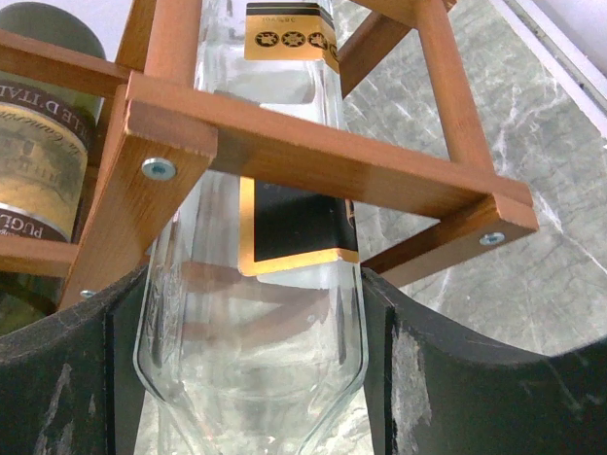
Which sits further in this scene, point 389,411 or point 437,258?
point 437,258

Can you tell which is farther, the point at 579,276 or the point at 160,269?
the point at 579,276

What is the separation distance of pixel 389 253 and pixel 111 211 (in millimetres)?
97

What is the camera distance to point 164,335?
4.52 inches

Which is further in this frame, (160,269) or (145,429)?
(145,429)

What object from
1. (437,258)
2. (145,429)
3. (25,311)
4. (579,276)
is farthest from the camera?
(145,429)

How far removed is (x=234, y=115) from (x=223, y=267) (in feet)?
0.15

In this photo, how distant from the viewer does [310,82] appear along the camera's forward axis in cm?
14.5

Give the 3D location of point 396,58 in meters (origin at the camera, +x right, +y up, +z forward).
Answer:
(0.082, 0.151, 0.381)

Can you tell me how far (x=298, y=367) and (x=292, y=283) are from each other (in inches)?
0.89

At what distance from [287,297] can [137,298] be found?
0.150 ft

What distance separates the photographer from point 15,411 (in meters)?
0.07

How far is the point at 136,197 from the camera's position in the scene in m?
0.10

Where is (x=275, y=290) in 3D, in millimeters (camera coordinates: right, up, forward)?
(-8, -17, 117)

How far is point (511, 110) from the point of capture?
0.33 metres

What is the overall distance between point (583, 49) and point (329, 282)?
373 millimetres

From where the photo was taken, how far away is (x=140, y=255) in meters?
0.14

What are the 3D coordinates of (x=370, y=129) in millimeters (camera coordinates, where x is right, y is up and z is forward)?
(55, 82, 356)

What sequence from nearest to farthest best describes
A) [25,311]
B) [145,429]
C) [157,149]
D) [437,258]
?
[157,149] < [437,258] < [25,311] < [145,429]

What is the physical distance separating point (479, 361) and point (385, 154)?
0.06 meters

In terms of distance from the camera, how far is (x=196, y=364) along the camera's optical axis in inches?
4.40

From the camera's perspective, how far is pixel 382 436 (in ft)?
0.38

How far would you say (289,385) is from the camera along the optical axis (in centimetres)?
11.4
